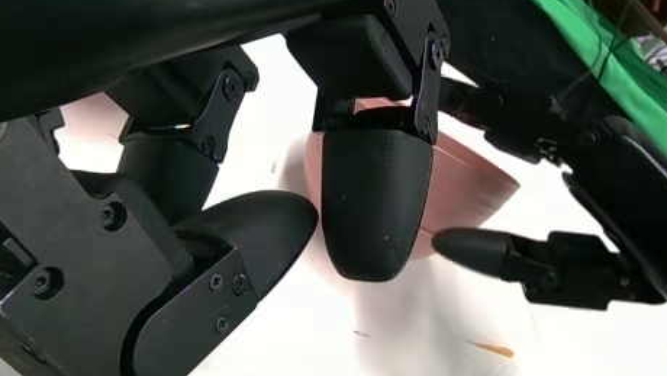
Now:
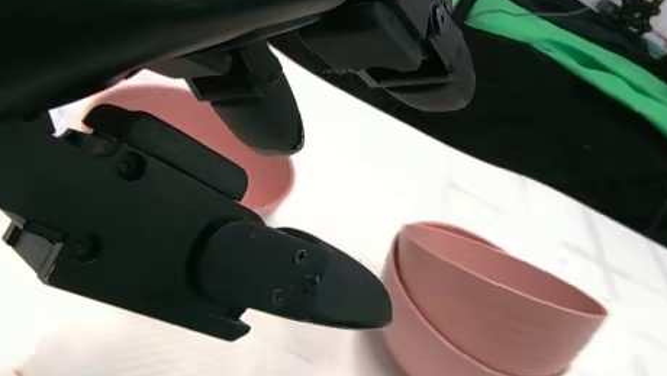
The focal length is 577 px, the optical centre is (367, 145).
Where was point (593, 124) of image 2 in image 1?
[502, 17]
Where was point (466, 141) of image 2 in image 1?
hidden
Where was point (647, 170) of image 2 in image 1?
[541, 69]
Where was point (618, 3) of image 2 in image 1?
out of view
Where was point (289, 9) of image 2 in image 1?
on the gripper
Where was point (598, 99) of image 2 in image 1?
out of view
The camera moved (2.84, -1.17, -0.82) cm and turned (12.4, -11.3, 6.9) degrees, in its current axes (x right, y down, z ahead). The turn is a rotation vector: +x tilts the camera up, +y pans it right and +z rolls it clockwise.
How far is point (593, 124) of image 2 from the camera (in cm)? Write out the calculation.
In image 1: (502, 17)
Lens distortion: small
Corrected for the turn = (502, 17) rotated by (-12.4, 11.3, -6.9) degrees = (614, 117)
Parallax in x = 614 - 593 = 21 px
Pixels from centre = 614 - 367 = 247 px
Depth = (focal length * move right - pixels from centre * move ahead) / parallax = (577 * 2.84 - 247 * (-0.82)) / 21 = (1638.68 - (-202.54)) / 21 = 1841.22 / 21 = 87.7 cm
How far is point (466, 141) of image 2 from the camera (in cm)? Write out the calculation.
In image 1: hidden, so can't triangulate
Depth: about 91.7 cm
